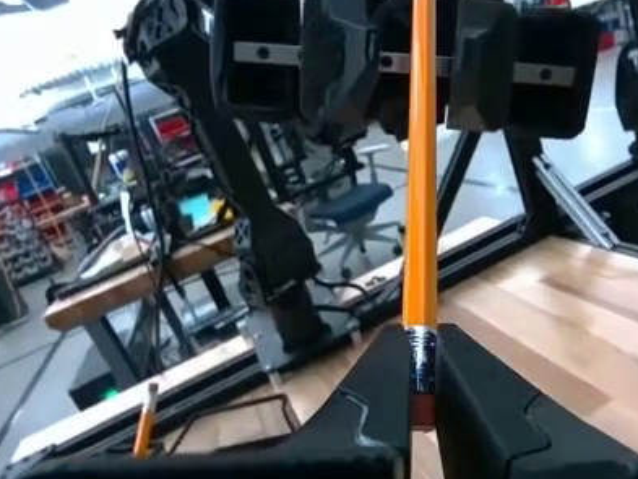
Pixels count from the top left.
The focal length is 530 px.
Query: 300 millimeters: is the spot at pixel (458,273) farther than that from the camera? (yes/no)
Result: Yes
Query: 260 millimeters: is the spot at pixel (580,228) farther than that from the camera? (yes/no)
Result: Yes
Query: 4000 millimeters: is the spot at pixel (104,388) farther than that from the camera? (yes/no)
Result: No
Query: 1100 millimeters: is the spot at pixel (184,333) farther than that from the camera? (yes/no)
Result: Yes
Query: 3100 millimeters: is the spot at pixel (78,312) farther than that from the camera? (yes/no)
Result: No
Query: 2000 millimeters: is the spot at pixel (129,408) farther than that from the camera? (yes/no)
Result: No
